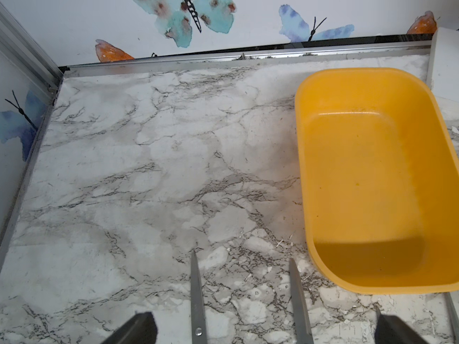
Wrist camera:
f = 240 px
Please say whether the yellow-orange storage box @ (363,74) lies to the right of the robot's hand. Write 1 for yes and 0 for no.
1
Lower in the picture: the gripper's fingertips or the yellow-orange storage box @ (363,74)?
The gripper's fingertips.
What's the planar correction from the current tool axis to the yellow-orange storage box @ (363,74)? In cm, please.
Right 12.3 cm; up 7.7 cm.
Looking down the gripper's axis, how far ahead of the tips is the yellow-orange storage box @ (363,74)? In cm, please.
~26.3 cm.
